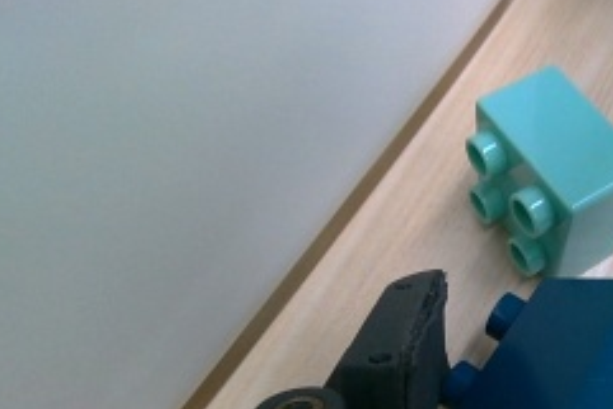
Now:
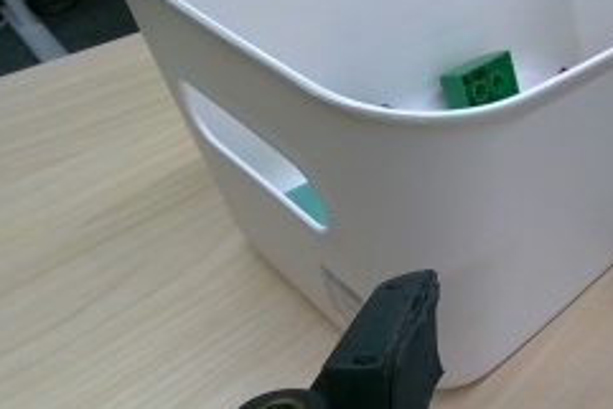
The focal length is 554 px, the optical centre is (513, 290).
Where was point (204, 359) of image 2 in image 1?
out of view
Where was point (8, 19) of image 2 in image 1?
out of view
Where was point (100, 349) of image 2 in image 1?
out of view
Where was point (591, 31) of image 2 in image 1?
out of view
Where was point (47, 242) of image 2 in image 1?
out of view
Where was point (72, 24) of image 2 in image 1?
out of view
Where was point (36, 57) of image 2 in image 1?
out of view
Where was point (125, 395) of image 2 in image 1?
out of view
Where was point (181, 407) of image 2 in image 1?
out of view
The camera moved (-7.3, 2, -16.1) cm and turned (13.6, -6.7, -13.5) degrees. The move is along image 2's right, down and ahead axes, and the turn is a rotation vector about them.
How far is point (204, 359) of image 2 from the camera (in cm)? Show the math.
In image 1: out of view, so can't triangulate
Estimated depth ≈ 24.6 cm
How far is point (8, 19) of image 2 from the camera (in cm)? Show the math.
In image 1: out of view, so can't triangulate
Estimated depth ≈ 150.4 cm
